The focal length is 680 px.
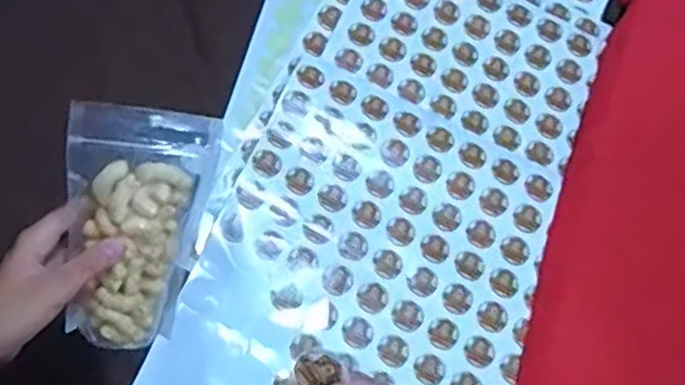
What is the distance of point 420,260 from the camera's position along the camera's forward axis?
0.726 m

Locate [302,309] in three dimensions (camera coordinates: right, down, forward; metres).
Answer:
(-0.042, 0.116, 0.683)

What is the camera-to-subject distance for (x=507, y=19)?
0.849 m

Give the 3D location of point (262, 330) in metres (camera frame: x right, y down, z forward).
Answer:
(-0.080, 0.137, 0.669)

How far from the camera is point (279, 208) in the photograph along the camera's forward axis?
0.700 metres

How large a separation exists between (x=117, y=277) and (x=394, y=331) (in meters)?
0.341

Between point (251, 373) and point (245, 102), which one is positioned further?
point (245, 102)

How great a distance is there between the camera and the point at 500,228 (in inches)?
30.04

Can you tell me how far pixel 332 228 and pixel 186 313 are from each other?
0.562 feet

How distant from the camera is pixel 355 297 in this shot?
2.290 ft

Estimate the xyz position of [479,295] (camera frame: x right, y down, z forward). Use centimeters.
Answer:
(13.2, 10.4, 72.6)

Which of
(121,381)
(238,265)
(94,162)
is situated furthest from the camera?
(238,265)

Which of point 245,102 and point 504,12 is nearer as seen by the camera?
point 245,102

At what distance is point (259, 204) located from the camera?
69.5 cm

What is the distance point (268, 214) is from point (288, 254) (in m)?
0.045

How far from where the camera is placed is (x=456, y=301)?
0.720 m

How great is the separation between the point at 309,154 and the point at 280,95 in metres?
0.071

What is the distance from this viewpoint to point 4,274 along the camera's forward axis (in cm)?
40.9

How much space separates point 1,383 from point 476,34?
2.091 feet

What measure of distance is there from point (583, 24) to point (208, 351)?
585mm

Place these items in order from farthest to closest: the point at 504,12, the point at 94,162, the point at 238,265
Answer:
the point at 504,12, the point at 238,265, the point at 94,162

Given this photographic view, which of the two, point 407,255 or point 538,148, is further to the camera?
point 538,148

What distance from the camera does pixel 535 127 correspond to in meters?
0.816
